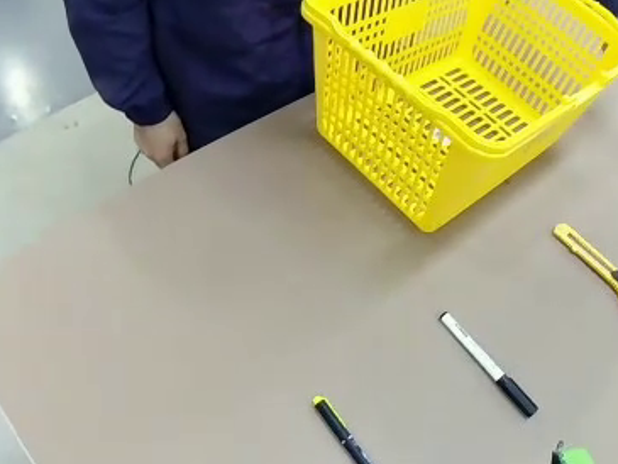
(1) Quick one: depth of the surface at (393, 202) (cm)? Tell me briefly.
Solution: The surface at (393, 202) sits about 66.6 centimeters away.
(2) Which of the surface at (466, 92) and the surface at (507, 449) is at the greater distance from the camera? Tell me briefly.
Solution: That would be the surface at (466, 92).
(3) Estimate the distance that separates the pen at (359, 456) and the surface at (242, 100). Give it in cm. Tell me briefly.
Solution: Somewhere around 46.5 centimeters.
